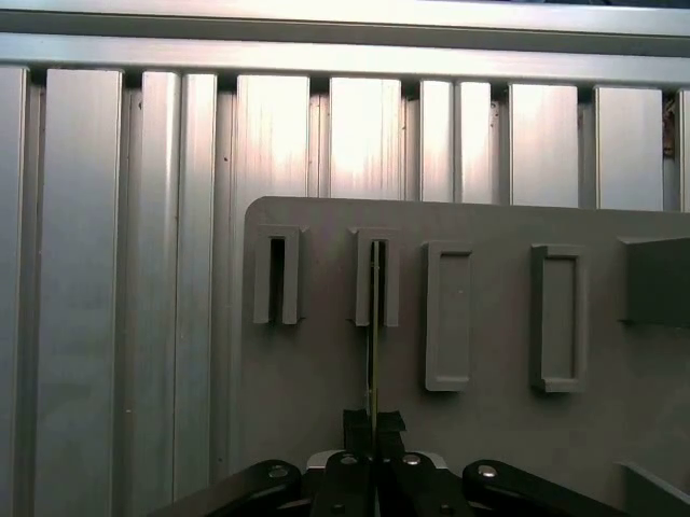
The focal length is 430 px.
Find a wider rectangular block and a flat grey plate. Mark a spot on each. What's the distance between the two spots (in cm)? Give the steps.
Wider rectangular block: pixel (446, 318), depth ~ 16.7 cm
Flat grey plate: pixel (312, 431), depth ~ 17.2 cm
Offset across the image ~ 7.1 cm
Depth offset = 17.2 - 16.7 = 0.5 cm
Distance = sqrt(offset across the image**2 + depth offset**2) = sqrt(7.1**2 + 0.5**2) = 7.1 cm
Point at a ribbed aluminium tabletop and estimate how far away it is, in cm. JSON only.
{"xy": [107, 270], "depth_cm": 17.8}
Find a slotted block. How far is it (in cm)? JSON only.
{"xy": [360, 283], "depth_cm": 15.4}
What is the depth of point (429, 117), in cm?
18.6
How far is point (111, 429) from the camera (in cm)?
17.5
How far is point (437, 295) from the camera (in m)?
0.17
